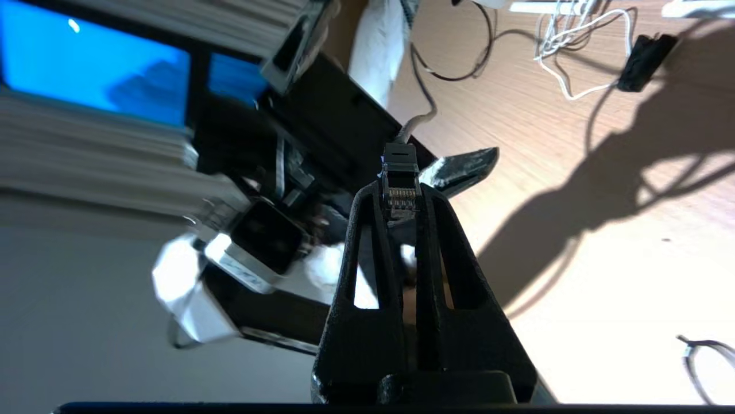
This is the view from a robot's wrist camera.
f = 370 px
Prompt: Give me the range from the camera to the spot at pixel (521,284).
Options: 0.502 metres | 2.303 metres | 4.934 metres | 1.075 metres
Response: 0.502 metres

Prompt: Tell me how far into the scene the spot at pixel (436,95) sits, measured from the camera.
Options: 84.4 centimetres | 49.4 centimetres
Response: 84.4 centimetres

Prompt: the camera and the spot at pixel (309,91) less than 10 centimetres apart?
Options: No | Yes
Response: No

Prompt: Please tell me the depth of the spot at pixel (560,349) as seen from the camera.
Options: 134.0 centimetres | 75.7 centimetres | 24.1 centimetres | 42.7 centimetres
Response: 42.7 centimetres

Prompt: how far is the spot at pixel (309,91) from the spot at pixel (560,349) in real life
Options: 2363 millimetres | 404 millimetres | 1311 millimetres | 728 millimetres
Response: 404 millimetres

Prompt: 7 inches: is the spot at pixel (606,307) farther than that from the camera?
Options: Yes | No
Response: Yes

